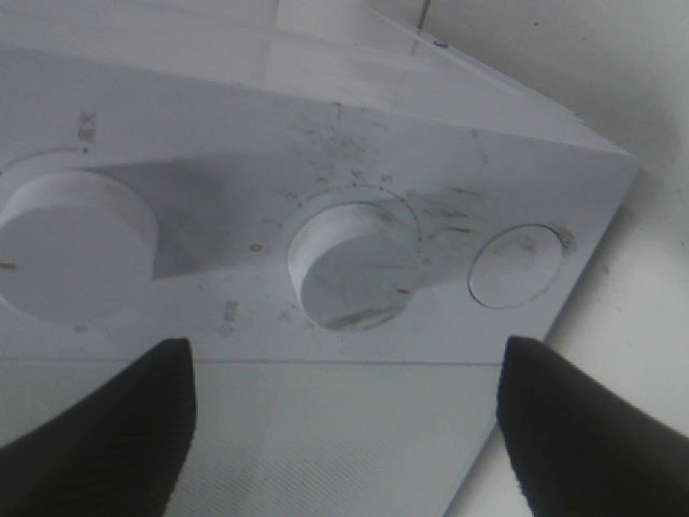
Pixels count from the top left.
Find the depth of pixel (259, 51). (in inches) Approx. 6.7 in
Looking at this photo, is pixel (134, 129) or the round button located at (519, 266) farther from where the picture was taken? The round button located at (519, 266)
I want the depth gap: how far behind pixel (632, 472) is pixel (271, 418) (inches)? Approx. 5.0 in
